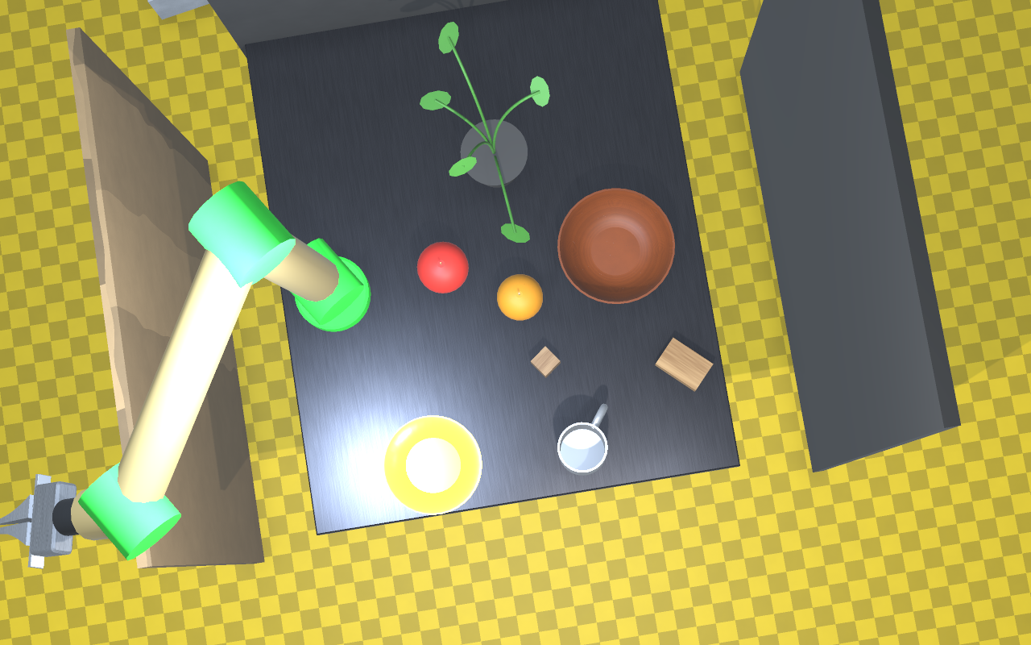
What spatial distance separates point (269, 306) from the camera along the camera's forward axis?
3.407 m

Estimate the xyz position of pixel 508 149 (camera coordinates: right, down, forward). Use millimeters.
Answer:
(-10, -245, 2580)

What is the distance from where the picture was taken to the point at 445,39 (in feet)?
7.811

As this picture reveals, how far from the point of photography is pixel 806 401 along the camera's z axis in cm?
325.5

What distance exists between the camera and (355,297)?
8.308 ft

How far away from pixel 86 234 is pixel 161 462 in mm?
1445

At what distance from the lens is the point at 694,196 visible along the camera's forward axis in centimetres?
340.4

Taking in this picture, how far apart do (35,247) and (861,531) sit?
5.347 ft

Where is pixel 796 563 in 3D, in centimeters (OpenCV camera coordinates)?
(51.1, 44.0, 331.3)

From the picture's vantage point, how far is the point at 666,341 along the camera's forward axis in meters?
2.625

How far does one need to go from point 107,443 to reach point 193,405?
137.4 centimetres

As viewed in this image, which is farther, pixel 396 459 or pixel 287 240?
pixel 396 459

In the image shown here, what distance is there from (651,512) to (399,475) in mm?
848

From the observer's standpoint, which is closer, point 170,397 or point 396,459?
point 170,397

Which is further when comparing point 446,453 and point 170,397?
point 446,453

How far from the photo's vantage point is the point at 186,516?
107.87 inches

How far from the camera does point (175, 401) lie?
6.770 ft
